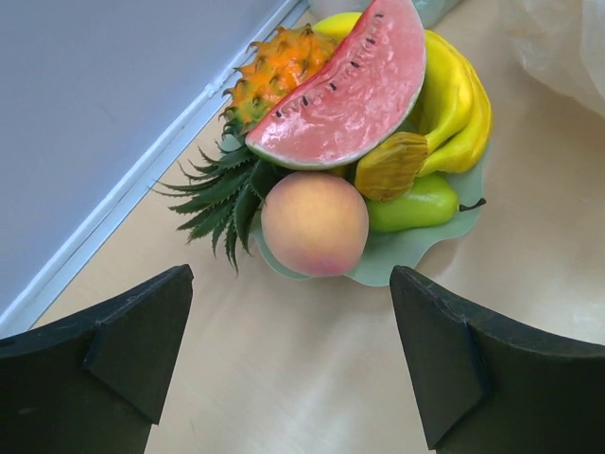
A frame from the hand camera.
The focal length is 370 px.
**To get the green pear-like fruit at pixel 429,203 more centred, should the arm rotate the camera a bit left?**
no

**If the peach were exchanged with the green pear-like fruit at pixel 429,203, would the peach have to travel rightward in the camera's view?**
yes

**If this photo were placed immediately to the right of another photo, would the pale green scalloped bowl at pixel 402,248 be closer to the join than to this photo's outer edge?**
no

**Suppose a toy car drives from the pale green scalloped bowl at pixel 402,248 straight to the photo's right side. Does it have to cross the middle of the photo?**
no

